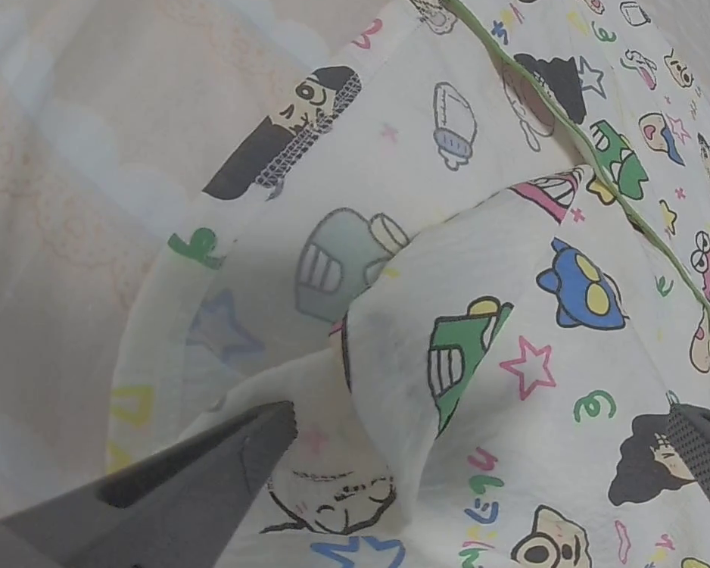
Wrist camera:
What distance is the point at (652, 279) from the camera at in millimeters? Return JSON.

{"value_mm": 164}

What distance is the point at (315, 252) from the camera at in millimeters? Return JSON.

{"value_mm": 120}

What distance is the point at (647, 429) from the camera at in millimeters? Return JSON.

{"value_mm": 148}

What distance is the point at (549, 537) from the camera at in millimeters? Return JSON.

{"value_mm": 116}

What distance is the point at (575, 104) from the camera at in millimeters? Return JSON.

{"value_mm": 158}

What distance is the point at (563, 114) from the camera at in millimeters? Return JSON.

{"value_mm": 154}

